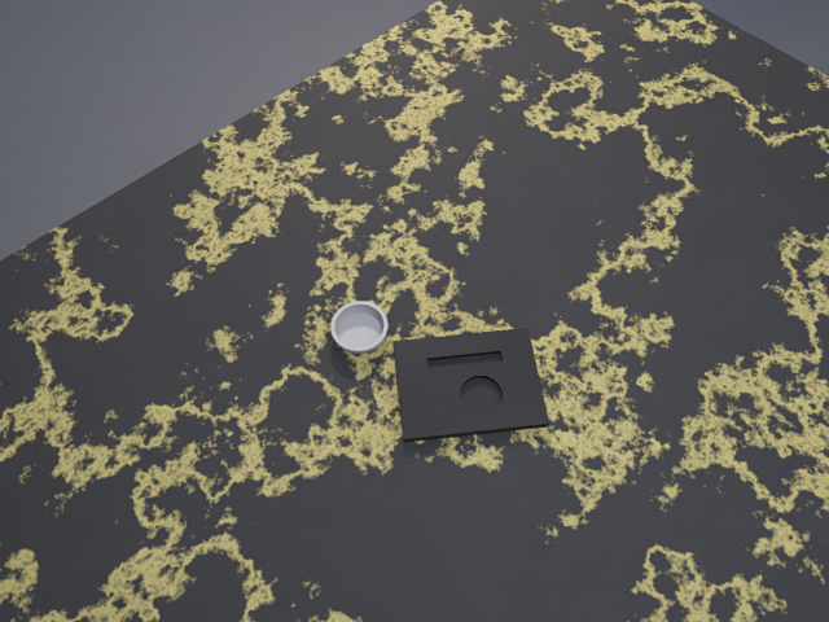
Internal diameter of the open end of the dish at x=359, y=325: 5 centimeters
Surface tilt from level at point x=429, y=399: 0 degrees
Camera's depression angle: 60 degrees
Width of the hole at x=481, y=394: 4 centimeters
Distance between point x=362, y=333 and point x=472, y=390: 13 centimeters
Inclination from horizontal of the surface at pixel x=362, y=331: 0 degrees
